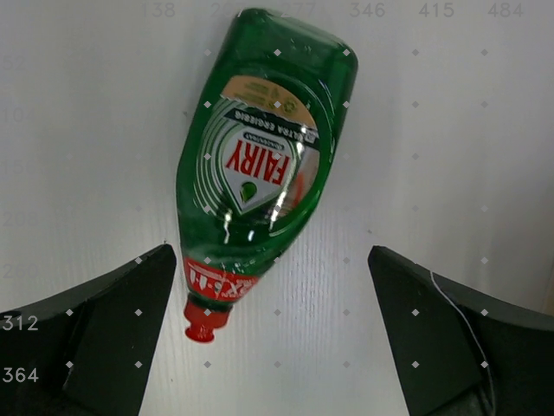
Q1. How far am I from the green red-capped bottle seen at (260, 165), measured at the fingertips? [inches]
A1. 2.7

